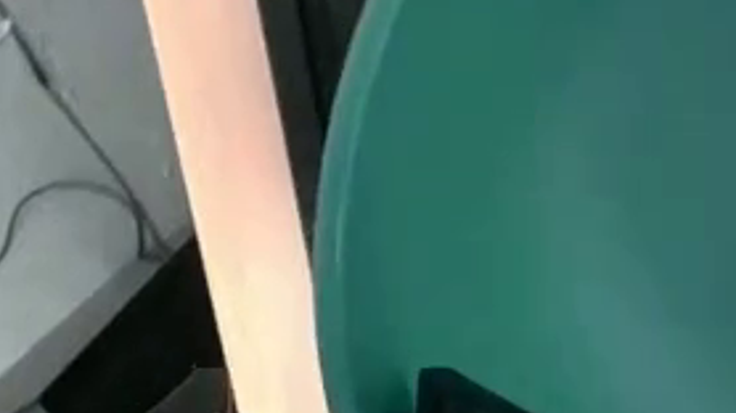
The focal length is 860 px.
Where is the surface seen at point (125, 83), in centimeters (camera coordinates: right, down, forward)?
(-28.6, -14.4, 98.7)

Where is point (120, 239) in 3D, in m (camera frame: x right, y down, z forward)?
(-0.310, 0.041, 1.039)

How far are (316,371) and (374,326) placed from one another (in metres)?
0.085

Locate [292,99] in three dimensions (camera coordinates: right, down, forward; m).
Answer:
(-0.014, -0.019, 0.153)

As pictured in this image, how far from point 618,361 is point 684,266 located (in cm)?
1.7

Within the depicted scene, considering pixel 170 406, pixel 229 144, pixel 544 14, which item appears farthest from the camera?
pixel 229 144

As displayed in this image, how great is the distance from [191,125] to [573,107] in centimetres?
8.0

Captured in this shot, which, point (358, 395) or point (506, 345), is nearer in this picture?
point (358, 395)

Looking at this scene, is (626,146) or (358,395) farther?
(626,146)

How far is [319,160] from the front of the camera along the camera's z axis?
15.8 cm

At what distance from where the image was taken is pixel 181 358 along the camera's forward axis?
0.678m

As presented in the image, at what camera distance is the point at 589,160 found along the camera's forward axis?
124mm

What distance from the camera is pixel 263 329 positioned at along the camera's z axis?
0.599 feet

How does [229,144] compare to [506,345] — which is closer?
[506,345]

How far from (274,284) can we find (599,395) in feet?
0.237

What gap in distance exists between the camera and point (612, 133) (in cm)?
12.4

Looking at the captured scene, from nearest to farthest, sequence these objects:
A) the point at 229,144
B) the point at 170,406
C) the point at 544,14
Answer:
the point at 170,406 → the point at 544,14 → the point at 229,144

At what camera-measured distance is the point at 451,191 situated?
11.2cm

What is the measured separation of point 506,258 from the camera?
4.79 inches

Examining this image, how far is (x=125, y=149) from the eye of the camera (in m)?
1.009

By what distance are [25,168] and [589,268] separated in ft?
3.316

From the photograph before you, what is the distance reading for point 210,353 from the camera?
71.5 centimetres

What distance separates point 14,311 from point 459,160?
1092 mm
